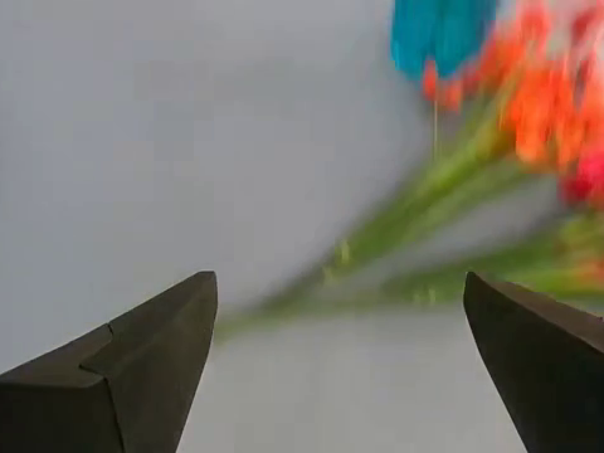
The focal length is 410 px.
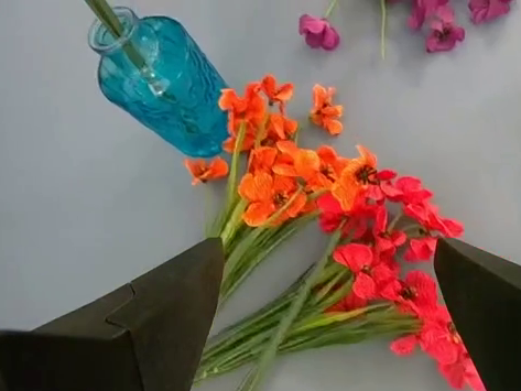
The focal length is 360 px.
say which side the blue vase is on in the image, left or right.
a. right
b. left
b
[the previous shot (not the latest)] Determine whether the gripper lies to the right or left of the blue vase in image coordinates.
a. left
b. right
a
